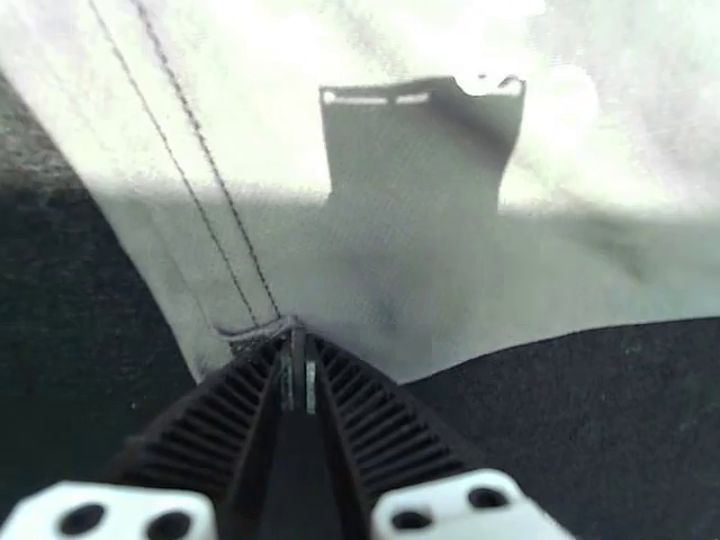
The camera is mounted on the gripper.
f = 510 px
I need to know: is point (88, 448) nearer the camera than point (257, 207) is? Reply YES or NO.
NO.
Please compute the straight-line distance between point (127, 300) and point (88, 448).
Roughly 0.057 m in a straight line.
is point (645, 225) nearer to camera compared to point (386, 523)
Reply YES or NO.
NO.
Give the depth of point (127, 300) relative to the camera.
About 0.123 m from the camera.
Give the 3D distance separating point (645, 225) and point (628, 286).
They're about 0.018 m apart.
